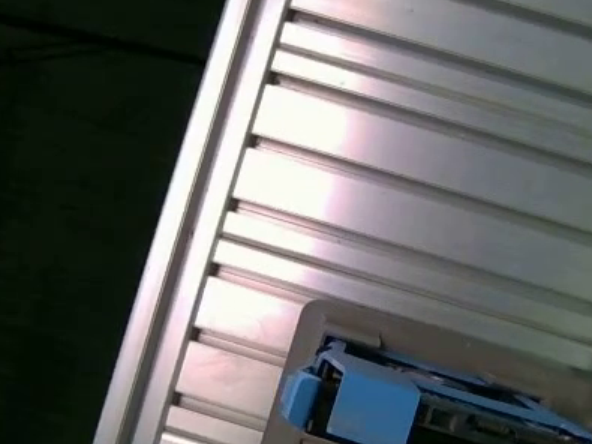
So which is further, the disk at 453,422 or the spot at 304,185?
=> spot at 304,185
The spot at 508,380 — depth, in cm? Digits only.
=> 32.4
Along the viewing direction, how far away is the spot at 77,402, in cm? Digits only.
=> 118.0
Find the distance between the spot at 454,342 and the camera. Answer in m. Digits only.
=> 0.333
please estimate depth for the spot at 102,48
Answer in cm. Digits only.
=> 126.1
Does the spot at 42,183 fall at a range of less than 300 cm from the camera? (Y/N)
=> Y
